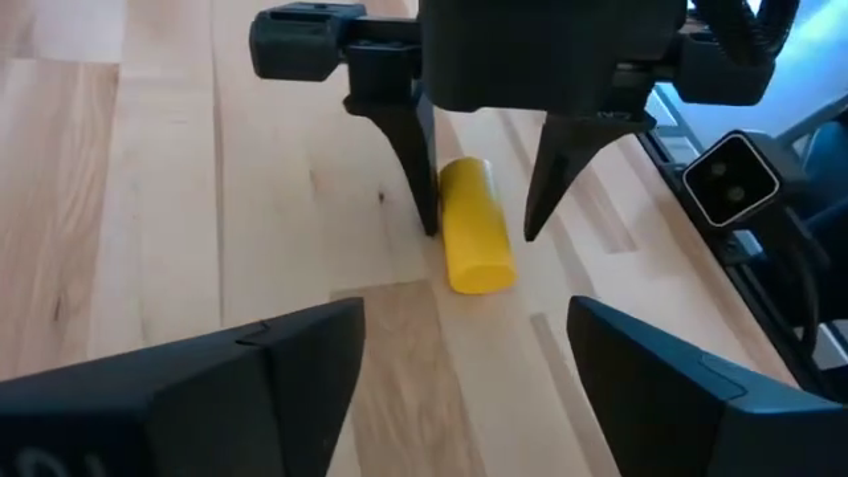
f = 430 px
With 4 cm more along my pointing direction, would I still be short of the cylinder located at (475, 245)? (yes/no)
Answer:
yes
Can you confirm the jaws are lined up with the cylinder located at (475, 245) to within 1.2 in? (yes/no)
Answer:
yes
